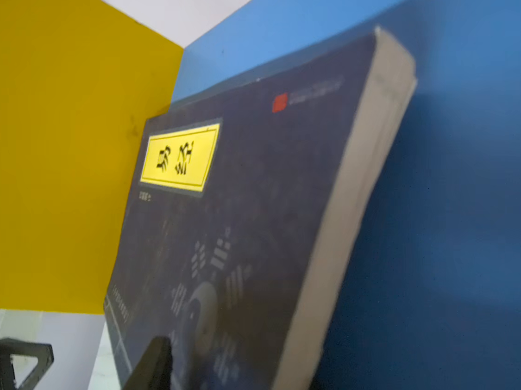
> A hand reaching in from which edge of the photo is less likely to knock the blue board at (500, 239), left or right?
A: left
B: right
A
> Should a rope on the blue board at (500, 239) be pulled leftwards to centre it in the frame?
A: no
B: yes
B
